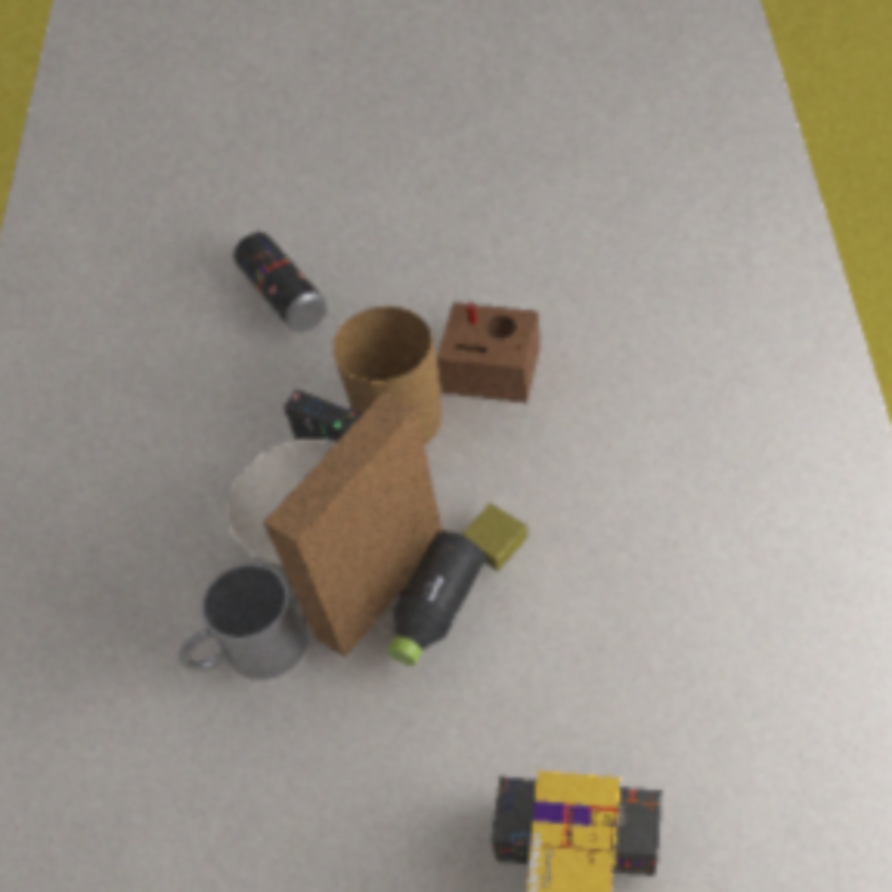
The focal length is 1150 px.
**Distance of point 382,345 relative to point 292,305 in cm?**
13.8 cm

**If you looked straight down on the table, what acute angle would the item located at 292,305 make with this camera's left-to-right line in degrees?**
56 degrees

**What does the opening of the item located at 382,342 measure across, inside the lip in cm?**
9.8 cm

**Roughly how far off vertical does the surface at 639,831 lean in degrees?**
90 degrees

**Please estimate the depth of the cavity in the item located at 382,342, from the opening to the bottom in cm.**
11.9 cm

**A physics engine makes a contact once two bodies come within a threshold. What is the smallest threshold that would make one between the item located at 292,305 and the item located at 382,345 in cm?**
12.3 cm

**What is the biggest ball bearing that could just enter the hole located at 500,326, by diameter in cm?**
3.5 cm

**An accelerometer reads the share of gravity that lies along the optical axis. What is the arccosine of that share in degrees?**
37 degrees

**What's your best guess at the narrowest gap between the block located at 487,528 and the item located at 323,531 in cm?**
2.1 cm

